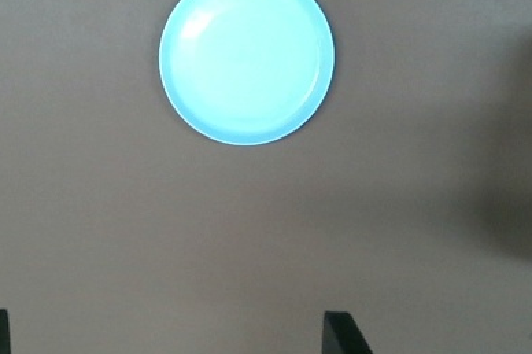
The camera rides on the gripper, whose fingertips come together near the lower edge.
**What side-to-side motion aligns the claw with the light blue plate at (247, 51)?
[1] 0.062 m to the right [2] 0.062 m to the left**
[1]

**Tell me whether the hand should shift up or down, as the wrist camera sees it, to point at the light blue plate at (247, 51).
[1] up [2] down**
[1]

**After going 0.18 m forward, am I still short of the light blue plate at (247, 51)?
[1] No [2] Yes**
[2]

